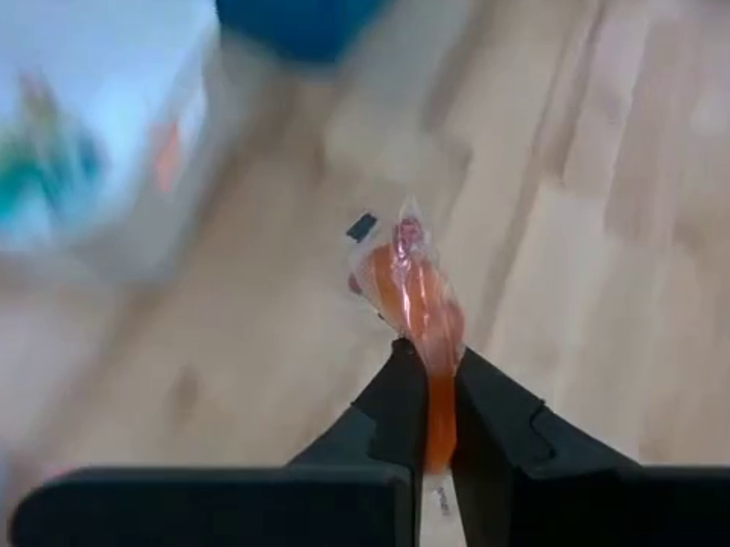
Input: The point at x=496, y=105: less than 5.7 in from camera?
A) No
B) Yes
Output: A) No
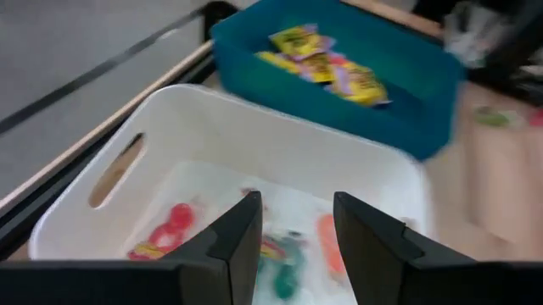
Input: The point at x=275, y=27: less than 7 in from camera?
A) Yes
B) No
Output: B) No
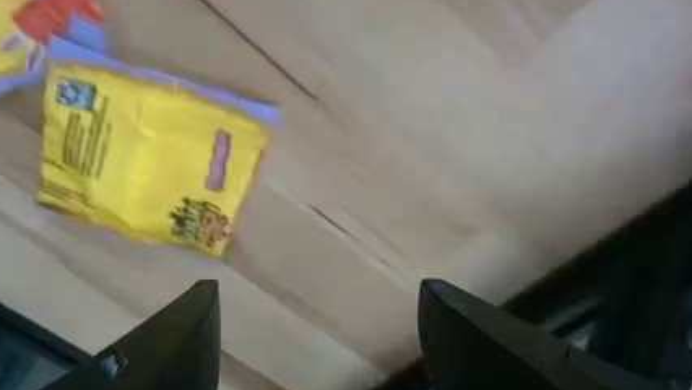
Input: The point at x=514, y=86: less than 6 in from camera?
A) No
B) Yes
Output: A) No
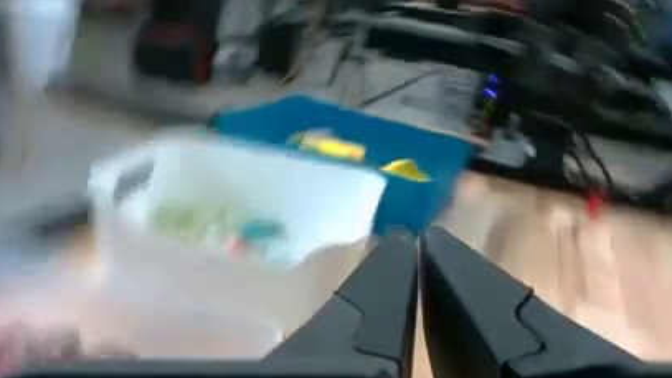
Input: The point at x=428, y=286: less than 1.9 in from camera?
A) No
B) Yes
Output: A) No
